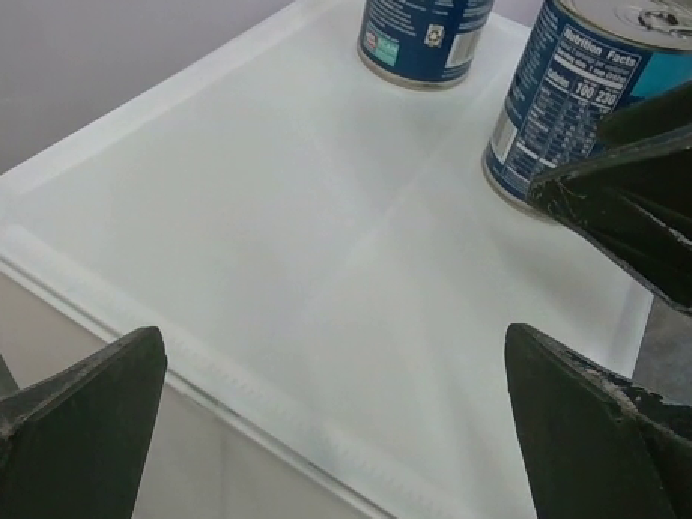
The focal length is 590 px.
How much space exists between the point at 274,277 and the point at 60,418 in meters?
0.18

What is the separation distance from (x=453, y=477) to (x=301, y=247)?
127 mm

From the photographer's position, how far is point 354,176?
1.082 ft

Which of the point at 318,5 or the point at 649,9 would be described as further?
the point at 318,5

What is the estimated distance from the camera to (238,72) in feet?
1.22

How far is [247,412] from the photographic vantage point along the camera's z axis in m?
0.22

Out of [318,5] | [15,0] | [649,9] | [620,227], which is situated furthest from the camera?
[15,0]

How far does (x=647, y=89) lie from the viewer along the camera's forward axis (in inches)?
10.61

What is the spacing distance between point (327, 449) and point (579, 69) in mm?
206

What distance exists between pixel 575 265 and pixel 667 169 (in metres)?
0.12

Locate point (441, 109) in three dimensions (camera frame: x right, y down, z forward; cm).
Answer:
(6.4, -10.0, 39.3)

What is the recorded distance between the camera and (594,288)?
30.2cm

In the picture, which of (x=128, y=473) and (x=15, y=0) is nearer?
(x=128, y=473)

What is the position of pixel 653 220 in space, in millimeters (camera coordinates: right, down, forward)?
(110, -14, 210)

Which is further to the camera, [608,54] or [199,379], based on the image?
[608,54]

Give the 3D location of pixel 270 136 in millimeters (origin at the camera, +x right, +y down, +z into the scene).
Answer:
(-44, -71, 339)

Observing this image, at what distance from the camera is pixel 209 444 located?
0.25 meters

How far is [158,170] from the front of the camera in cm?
30.2

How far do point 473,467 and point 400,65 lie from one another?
0.884 feet

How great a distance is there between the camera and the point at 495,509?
8.48 inches

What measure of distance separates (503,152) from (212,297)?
181mm

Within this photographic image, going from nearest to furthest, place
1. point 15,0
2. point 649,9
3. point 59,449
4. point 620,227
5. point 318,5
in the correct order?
point 59,449, point 620,227, point 649,9, point 318,5, point 15,0

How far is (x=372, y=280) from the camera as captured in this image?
0.28 metres
